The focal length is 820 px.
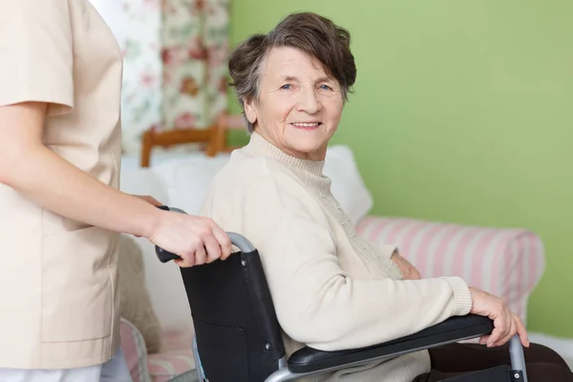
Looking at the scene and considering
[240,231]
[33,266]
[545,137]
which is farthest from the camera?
[545,137]

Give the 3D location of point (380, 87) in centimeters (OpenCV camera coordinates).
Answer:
(43, -48, 377)

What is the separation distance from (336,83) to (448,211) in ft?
7.21

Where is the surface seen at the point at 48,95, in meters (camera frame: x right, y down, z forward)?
(-0.31, -0.12, 1.08)

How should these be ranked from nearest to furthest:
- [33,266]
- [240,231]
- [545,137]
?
[33,266] < [240,231] < [545,137]

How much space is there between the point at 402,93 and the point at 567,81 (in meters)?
0.74

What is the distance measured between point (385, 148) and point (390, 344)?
2529 millimetres

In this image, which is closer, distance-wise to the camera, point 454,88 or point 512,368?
point 512,368

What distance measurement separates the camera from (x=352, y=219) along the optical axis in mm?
2850

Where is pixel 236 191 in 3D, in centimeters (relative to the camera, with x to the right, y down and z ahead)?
(-9, 0, 140)

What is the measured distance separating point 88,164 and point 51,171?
115mm

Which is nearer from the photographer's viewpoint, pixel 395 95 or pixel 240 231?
pixel 240 231

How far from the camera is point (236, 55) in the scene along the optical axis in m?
1.57

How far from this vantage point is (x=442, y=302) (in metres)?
1.33

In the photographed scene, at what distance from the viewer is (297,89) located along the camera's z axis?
4.90 ft

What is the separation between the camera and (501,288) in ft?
8.21

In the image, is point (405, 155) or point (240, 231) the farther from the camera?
point (405, 155)

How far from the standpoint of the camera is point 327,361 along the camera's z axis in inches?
49.4

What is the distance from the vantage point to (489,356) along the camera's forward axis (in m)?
1.66

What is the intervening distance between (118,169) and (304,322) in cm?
37

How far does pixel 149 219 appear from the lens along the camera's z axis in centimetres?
112

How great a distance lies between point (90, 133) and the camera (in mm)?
1196

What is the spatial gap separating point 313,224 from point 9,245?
0.46 meters
